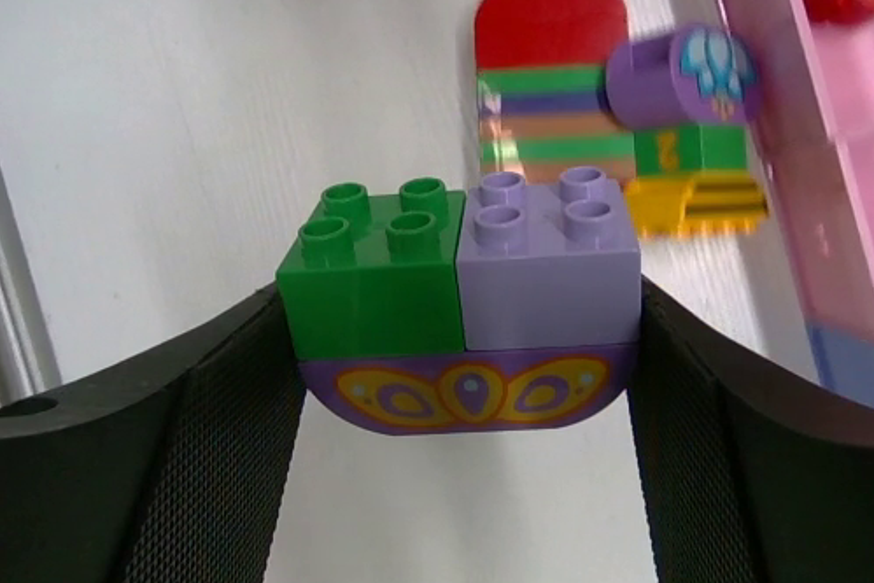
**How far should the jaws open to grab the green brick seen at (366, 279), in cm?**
3.1 centimetres

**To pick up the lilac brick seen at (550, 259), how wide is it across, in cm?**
3.0 centimetres

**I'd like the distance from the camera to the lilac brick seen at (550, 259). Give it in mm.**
116 millimetres

